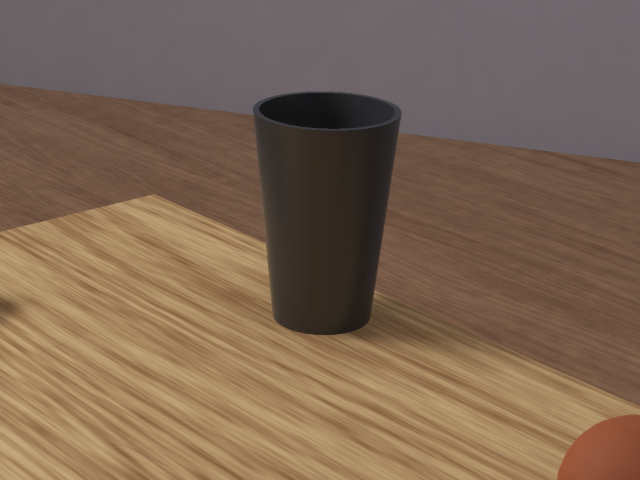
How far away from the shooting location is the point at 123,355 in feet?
2.040

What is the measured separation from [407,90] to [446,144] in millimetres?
223

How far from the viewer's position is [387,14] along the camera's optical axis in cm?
411.9

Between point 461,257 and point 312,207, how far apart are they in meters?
2.615

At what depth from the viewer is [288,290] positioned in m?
0.644

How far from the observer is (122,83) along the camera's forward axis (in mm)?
4536

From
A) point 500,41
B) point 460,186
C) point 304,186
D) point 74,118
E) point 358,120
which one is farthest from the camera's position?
point 74,118

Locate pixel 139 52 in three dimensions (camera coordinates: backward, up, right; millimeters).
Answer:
(-4472, 651, -627)

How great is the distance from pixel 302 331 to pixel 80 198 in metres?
2.976

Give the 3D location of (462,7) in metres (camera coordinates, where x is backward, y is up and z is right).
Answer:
(-4.028, 0.727, 0.446)

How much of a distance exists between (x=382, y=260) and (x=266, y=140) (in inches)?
101.00

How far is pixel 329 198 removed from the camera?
615 millimetres

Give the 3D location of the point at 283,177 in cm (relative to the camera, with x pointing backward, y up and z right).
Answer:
(-61.8, 3.0, -1.8)

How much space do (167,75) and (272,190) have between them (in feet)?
12.823

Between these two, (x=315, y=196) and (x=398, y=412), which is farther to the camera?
(x=315, y=196)

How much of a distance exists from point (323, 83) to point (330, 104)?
3635mm

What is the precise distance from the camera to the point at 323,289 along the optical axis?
63.7cm

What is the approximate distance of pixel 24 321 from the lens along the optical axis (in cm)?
65.5

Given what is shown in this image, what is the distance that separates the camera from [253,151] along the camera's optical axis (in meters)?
4.002

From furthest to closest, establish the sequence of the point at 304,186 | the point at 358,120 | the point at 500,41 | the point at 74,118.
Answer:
the point at 74,118 > the point at 500,41 > the point at 358,120 > the point at 304,186

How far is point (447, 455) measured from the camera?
0.541 meters

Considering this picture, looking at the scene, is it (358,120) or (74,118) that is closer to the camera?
(358,120)

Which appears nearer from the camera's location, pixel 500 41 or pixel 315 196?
pixel 315 196
